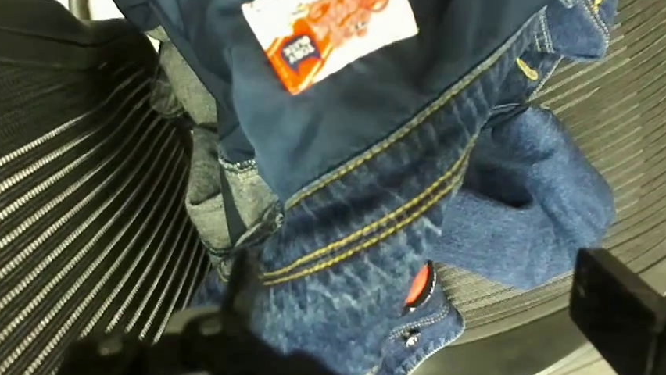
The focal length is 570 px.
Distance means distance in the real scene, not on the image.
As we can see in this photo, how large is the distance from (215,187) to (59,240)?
128 mm

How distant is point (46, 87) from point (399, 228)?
0.637 feet

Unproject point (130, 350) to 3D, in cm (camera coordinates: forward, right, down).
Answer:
(10.5, -3.8, 3.0)

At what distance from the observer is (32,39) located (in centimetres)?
26.4

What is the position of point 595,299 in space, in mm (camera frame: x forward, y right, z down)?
(149, 66, 28)

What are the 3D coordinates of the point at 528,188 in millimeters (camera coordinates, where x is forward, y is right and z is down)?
(435, 145, 1)

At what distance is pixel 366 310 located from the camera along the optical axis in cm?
18.6

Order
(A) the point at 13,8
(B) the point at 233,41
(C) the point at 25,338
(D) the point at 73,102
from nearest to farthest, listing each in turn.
(B) the point at 233,41
(C) the point at 25,338
(A) the point at 13,8
(D) the point at 73,102

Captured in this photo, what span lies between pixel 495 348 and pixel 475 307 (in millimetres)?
42

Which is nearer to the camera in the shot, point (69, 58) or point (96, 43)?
point (69, 58)

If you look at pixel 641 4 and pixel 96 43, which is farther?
pixel 641 4

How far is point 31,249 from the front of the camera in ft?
0.796

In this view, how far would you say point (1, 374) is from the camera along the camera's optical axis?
21.4 centimetres

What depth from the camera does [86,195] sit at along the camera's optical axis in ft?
0.951

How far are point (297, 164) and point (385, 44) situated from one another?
1.81 inches

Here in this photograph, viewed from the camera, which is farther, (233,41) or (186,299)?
(186,299)

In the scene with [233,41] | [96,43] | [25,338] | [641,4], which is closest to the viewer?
[233,41]

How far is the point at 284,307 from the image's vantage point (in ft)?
0.685

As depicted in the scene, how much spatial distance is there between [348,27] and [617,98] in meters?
0.465

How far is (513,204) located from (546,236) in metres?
0.053

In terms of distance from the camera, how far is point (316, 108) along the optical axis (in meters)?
0.174

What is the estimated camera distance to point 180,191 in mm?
430

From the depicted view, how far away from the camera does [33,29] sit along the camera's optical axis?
0.874 ft
